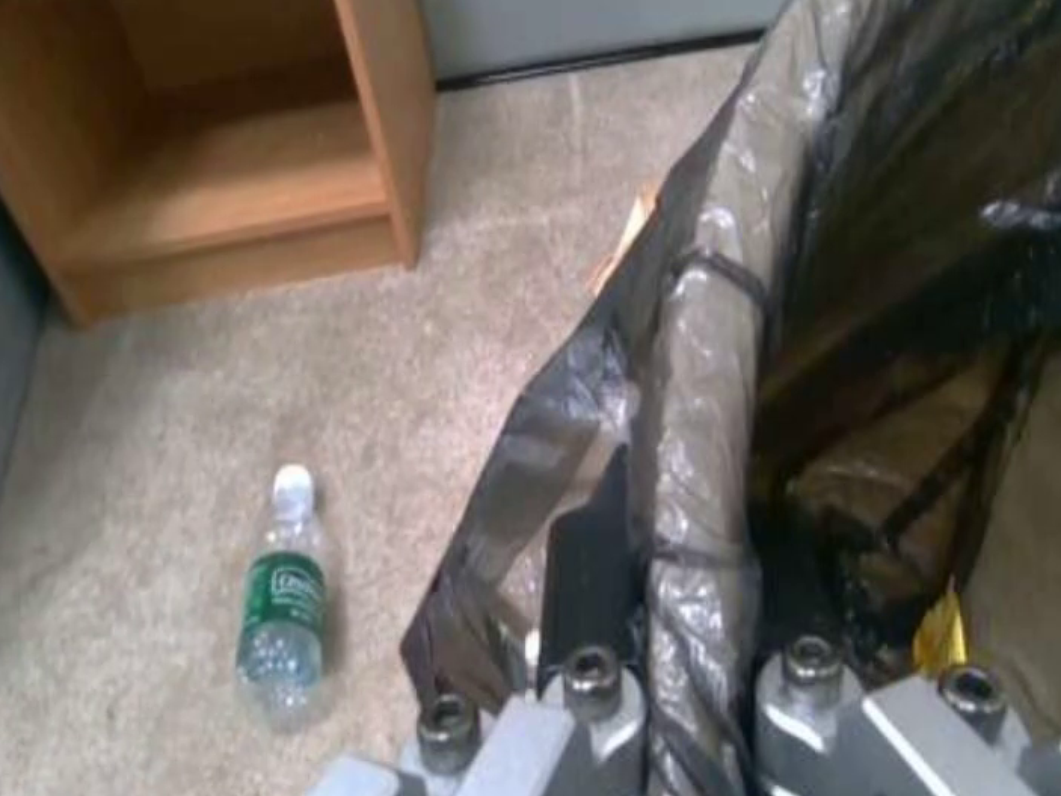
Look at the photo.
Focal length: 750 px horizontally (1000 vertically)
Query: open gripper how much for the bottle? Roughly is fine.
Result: Approx. 60 millimetres.
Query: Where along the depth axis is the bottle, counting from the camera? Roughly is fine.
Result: Approx. 580 millimetres.
